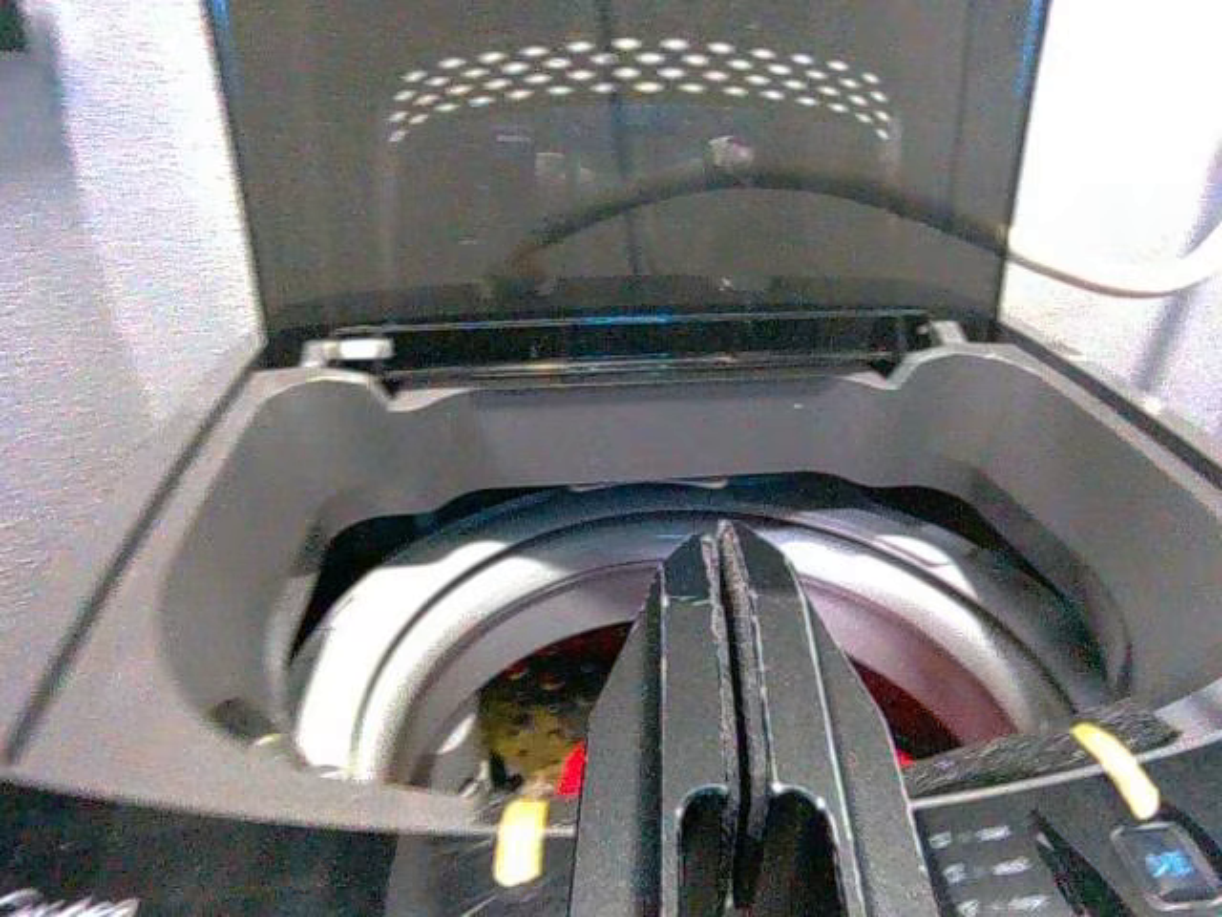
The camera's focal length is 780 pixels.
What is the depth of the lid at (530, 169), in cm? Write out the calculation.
True size ~ 41.9 cm
Edge pixels: (241, 169), (1016, 169)
Apparent size = 1016 - 241 = 775 px
Depth = focal length * true size / apparent size = 780 * 41.9 / 775 = 42.2 cm
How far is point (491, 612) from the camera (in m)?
0.49
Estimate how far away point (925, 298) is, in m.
0.47
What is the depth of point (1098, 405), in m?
0.39
